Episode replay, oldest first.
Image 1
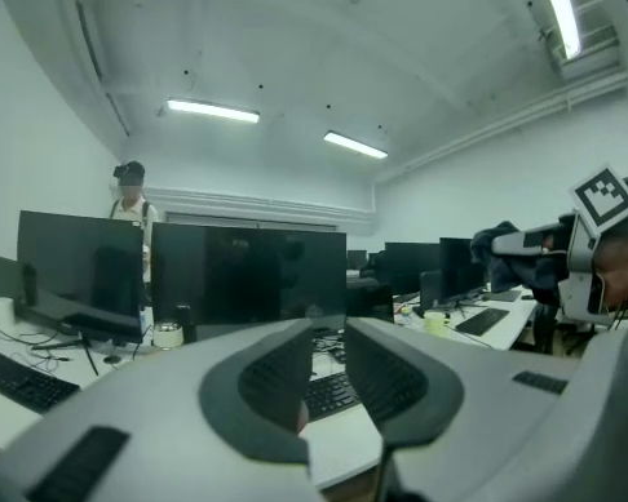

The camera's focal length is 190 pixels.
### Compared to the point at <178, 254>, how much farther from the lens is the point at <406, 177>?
10.1 ft, approximately.

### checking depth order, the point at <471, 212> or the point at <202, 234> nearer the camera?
The point at <202, 234> is nearer.

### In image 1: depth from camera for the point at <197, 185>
9.8 ft from the camera.

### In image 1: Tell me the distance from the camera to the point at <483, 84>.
Roughly 5.2 ft.

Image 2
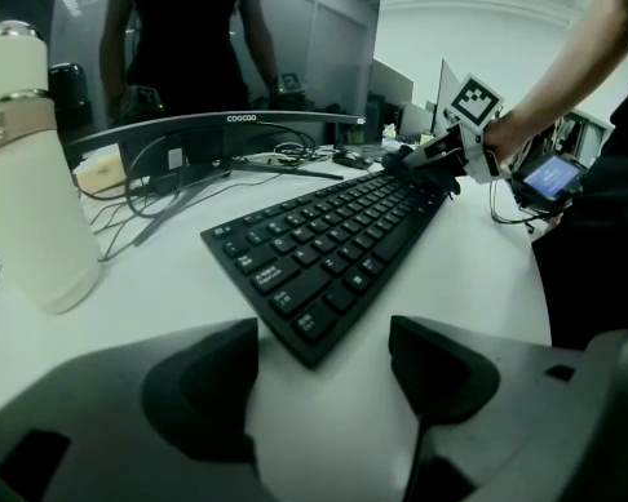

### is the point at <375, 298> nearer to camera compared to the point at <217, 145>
Yes

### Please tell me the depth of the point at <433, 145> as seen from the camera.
I'd say 0.8 ft.

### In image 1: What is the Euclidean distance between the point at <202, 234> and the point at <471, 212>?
Roughly 11.3 ft in a straight line.

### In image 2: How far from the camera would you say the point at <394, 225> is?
It's about 0.6 ft away.

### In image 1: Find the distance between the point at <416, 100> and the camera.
7.2 ft or so.

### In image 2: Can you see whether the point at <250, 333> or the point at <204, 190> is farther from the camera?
Looks like the point at <204, 190>.

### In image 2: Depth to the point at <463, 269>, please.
Its depth is about 0.5 ft.

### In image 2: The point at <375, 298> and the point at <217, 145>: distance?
Roughly 1.5 ft in a straight line.

